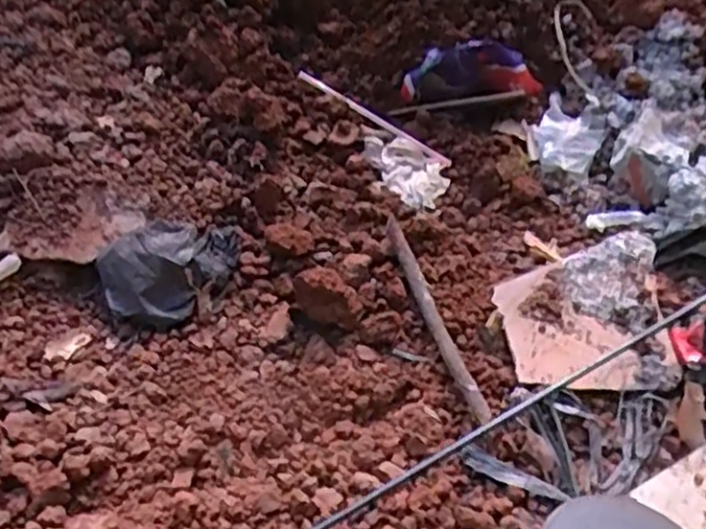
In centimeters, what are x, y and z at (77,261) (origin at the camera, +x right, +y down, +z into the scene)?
(-30.0, -0.4, 78.1)

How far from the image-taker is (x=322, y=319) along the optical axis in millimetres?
779

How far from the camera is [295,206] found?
0.87m

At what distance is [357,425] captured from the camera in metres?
0.72

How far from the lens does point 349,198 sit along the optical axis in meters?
0.89

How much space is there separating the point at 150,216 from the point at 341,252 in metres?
0.22

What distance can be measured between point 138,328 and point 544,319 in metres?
0.42

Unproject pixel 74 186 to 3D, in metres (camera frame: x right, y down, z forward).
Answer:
(-0.308, -0.086, 0.793)

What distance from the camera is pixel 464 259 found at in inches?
33.30

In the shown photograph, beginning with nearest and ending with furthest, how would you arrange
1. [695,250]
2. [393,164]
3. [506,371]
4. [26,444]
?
[26,444]
[506,371]
[695,250]
[393,164]

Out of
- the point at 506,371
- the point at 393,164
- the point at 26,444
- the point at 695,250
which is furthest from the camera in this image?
the point at 393,164

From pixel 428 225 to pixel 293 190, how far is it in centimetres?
16.8

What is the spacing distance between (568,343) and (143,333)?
0.44 metres

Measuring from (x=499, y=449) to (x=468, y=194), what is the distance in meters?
0.35

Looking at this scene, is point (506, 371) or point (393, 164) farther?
point (393, 164)

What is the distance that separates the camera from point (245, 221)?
0.83 metres

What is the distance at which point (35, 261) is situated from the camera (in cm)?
76.9

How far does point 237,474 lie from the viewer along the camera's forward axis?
0.68 m

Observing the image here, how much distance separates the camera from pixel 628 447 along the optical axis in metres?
0.70

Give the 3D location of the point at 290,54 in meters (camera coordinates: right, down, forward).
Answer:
(-0.086, -0.287, 0.995)

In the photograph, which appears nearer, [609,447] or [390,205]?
[609,447]

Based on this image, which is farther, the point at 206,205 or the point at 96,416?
the point at 206,205

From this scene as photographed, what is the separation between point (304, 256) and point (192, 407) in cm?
20.8
